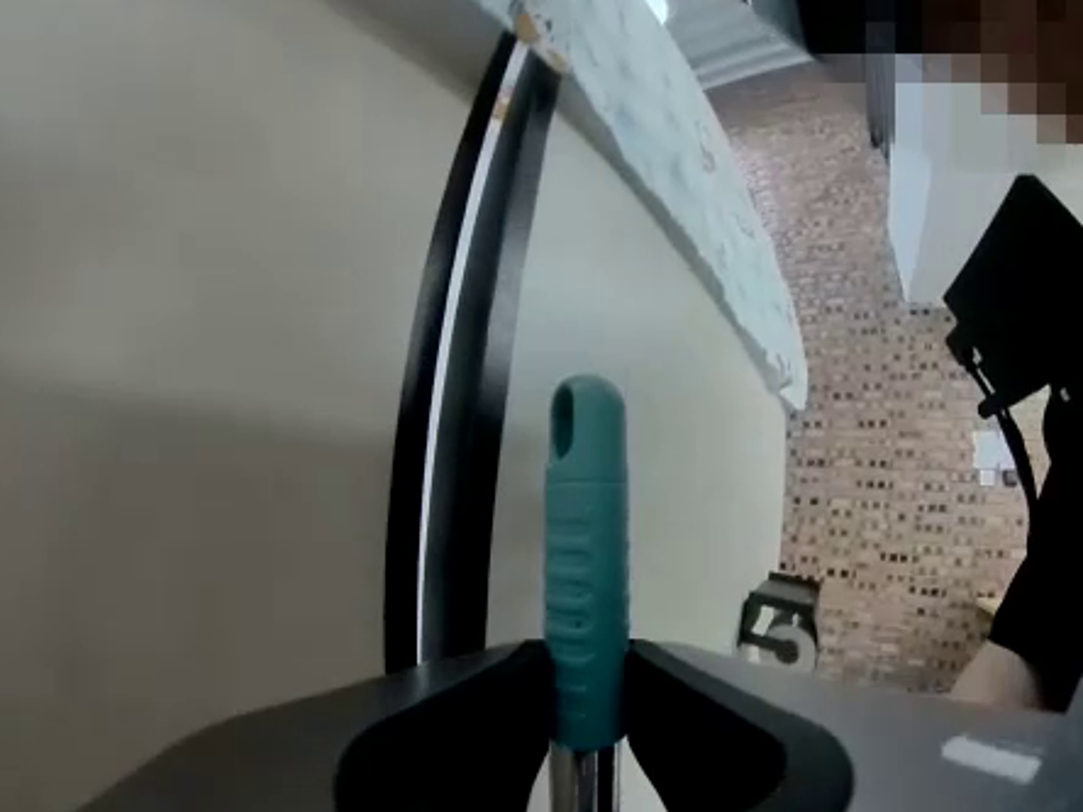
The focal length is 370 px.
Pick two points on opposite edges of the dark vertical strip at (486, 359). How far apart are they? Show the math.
Actual size ≈ 2.5 cm
Edge pixels: (449, 354), (509, 362)
Size in pixels = √((509 - 449)² + (362 - 354)²) = 61 px
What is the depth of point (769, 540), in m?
0.661
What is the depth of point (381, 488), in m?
0.124
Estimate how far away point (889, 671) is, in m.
1.594
